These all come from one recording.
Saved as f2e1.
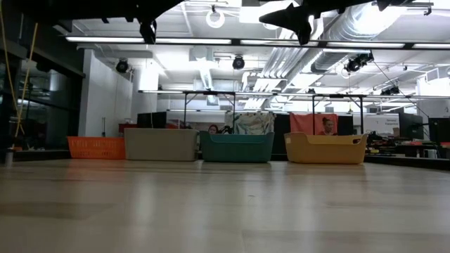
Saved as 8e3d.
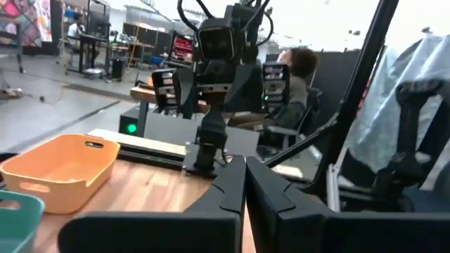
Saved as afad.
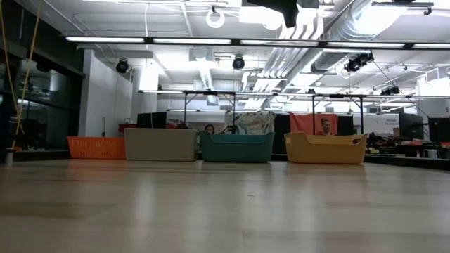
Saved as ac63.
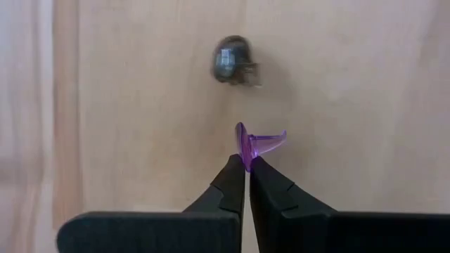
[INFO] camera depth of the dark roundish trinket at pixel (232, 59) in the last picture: 10.5 cm.
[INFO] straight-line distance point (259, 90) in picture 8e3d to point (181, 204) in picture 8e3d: 36.0 cm.
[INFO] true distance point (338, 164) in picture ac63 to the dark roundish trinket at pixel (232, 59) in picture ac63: 7.8 cm.
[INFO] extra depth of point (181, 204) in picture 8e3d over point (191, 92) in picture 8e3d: 25.7 cm.
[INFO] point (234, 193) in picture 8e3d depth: 6.8 cm.
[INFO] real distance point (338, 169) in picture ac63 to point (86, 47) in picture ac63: 14.1 cm.
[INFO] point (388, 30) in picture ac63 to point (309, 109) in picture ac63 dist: 5.3 cm.
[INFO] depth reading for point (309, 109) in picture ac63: 11.5 cm.
